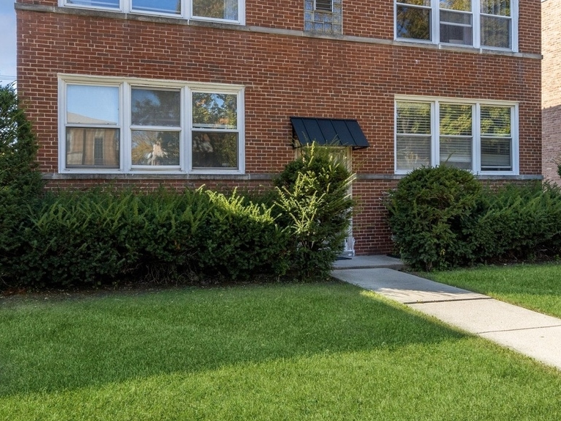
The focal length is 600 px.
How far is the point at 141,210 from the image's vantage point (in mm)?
8759

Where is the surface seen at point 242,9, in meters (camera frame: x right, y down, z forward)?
(-0.73, -3.86, 11.46)

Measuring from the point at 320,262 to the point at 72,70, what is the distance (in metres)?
5.43

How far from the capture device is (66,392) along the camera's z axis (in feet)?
14.0

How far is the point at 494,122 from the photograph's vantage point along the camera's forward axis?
1351 cm

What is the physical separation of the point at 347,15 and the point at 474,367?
9.04 meters

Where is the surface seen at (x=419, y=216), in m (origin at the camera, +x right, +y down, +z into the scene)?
(2.41, 0.11, 10.32)

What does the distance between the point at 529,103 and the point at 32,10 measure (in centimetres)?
1057

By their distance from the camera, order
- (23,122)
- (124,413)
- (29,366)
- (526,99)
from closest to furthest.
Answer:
1. (124,413)
2. (29,366)
3. (23,122)
4. (526,99)

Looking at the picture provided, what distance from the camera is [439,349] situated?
536 cm

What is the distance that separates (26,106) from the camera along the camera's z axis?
961 centimetres

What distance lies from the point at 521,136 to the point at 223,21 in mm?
7241

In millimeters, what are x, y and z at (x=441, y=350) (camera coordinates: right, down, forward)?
(1437, 1254, 5320)

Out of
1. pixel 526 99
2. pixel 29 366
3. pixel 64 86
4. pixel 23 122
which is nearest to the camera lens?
pixel 29 366

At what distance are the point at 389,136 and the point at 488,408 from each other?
29.6 ft

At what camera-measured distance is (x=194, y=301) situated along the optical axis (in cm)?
739

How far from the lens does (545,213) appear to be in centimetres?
1069

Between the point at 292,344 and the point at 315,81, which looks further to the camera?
the point at 315,81

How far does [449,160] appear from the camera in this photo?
515 inches

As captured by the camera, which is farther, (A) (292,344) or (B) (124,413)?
(A) (292,344)

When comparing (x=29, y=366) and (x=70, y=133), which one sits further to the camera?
(x=70, y=133)

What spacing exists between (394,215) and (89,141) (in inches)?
221

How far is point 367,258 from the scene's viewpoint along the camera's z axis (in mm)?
11953
